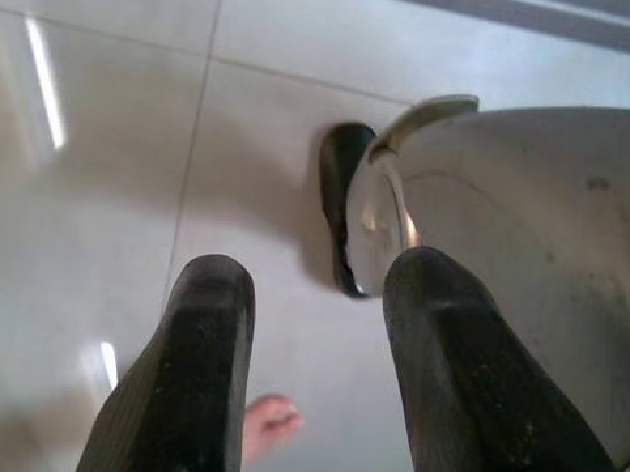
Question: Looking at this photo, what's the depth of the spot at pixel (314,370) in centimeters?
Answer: Approx. 63.8 centimetres

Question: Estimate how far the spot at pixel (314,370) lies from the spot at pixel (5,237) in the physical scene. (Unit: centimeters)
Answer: Approx. 39.0 centimetres

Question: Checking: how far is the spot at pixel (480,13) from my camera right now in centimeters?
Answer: Approx. 56.2 centimetres

